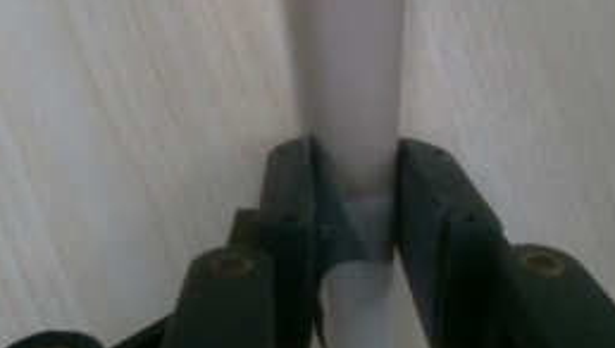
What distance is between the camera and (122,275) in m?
0.120

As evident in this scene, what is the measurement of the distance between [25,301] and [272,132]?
69 millimetres

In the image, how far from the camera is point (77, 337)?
0.061 meters

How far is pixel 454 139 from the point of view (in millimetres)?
118

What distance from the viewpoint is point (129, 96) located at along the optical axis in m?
0.112

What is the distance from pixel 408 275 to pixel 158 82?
0.216ft

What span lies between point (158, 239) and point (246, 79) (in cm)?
4.1

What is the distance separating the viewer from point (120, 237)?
0.387 feet

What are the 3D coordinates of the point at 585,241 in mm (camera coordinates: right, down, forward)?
(66, 16, 125)

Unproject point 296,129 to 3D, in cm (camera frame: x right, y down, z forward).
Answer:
(-0.2, -1.0, 11.4)

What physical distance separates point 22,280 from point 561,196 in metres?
0.126

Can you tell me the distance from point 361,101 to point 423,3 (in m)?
0.037

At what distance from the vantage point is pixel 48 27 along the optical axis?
10.8 centimetres

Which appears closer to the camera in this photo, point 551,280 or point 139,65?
point 551,280

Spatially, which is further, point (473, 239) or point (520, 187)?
point (520, 187)

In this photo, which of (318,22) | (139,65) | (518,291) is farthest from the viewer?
(139,65)

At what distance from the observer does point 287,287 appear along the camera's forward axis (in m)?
0.075

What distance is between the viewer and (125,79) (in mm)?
111

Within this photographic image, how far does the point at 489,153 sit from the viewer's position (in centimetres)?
11.9

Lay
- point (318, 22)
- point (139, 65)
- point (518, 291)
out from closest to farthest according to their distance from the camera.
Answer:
point (518, 291), point (318, 22), point (139, 65)

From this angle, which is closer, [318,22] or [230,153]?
[318,22]

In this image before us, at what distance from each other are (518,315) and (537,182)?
6.6 cm

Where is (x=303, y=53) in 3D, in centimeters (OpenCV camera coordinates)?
(-0.1, -2.6, 11.1)
